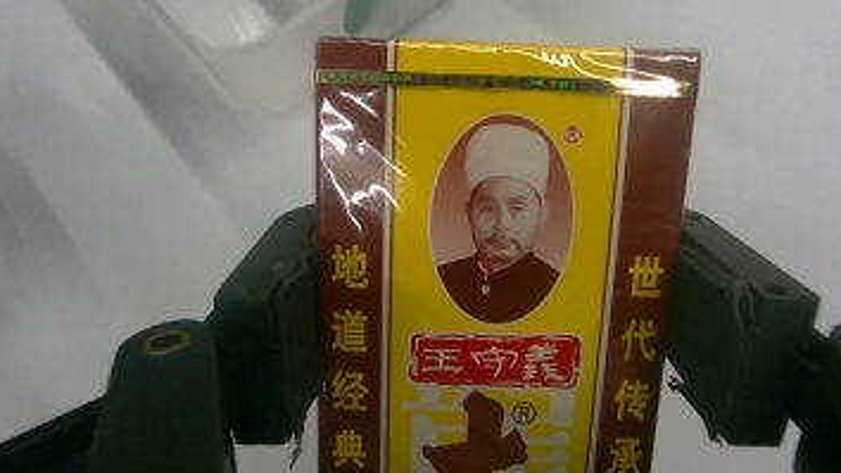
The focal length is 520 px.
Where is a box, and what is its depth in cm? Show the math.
Location: (502, 150)
Opposite edges: (321, 266), (671, 266)
Size in the image = 671 - 321 = 350 px
True size: about 5.4 cm
Distance = focal length * true size / size in the image = 520 * 5.4 / 350 = 8.0 cm
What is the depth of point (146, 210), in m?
0.21
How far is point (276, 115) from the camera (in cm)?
22.8
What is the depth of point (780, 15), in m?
0.23
